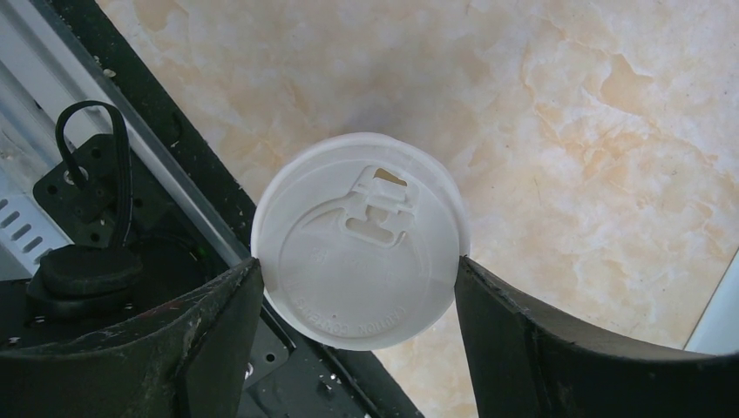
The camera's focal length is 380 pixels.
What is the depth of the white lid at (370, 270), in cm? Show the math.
Actual size ≈ 8.2 cm
Opposite edges: (328, 139), (394, 343)
Size in pixels = sqrt((394 - 328)^2 + (343 - 139)^2) = 214 px
Distance = focal length * actual size / size in pixels = 380 * 8.2 / 214 = 14.6 cm
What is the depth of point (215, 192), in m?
0.266
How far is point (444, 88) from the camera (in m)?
0.242
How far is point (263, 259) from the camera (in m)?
0.141
